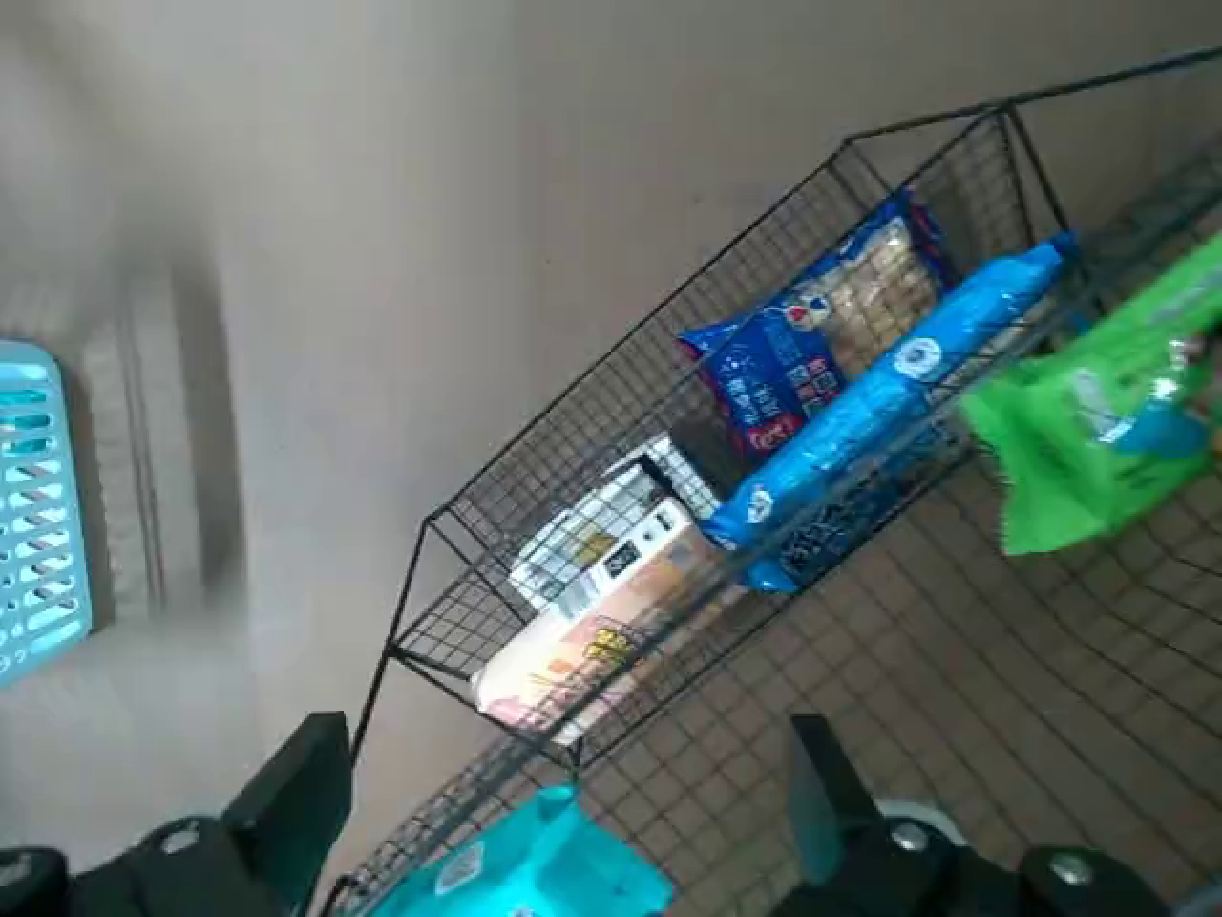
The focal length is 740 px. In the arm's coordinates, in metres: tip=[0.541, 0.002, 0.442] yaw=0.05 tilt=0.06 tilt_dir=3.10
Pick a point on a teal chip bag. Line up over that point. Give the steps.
Teal chip bag: pixel (545, 860)
Where the gripper would land: (636, 480)
Error right in the picture ≈ -0.017 m
Error up in the picture ≈ -0.072 m
Picture right, in the arm's axes = (cos(yaw), sin(yaw)) = (cos(0.05), sin(0.05)) = (0.999, 0.050)
Picture up, in the arm's axes = (-sin(yaw), cos(yaw)) = (-0.050, 0.999)
Move = error right × picture right + error up × picture up = -0.017 × (0.999, 0.050) + (-0.072) × (-0.050, 0.999) = (-0.013, -0.073) m
New position = tip + move = (0.541, 0.002) + (-0.013, -0.073) = (0.528, -0.071) m
Length of the move = √((-0.013)² + (-0.073)²) = 0.074 m
Lined up before the move (within 0.02 m)? 0.074 ≥ 0.02, so no
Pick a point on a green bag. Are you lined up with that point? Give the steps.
Green bag: pixel (1096, 428)
Where the gripper would land: (636, 480)
Error right in the picture ≈ 0.129 m
Error up in the picture ≈ 0.058 m
Picture right, in the arm's axes = (cos(yaw), sin(yaw)) = (cos(0.05), sin(0.05)) = (0.999, 0.050)
Picture up, in the arm's axes = (-sin(yaw), cos(yaw)) = (-0.050, 0.999)
Move = error right × picture right + error up × picture up = 0.129 × (0.999, 0.050) + 0.058 × (-0.050, 0.999) = (0.126, 0.064) m
New position = tip + move = (0.541, 0.002) + (0.126, 0.064) = (0.667, 0.066) m
Length of the move = √(0.126² + 0.064²) = 0.141 m
Lined up (within 0.02 m)? 0.141 ≥ 0.02, so no
